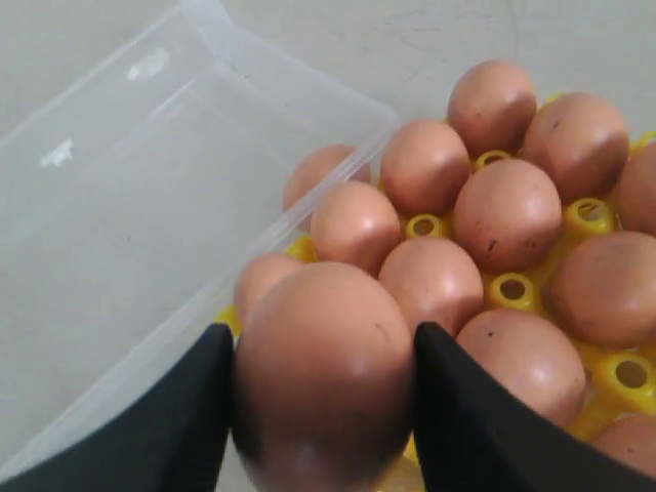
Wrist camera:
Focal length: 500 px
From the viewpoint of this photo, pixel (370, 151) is 255 mm away.
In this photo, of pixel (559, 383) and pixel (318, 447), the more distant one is pixel (559, 383).
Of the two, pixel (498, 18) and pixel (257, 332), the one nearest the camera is pixel (257, 332).
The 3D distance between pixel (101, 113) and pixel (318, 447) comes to 402 mm.
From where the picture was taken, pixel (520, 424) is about 78 mm away.
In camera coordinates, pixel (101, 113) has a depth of 420 mm.
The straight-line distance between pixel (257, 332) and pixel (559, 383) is 112 mm.
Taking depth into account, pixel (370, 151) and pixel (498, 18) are 190 mm apart.
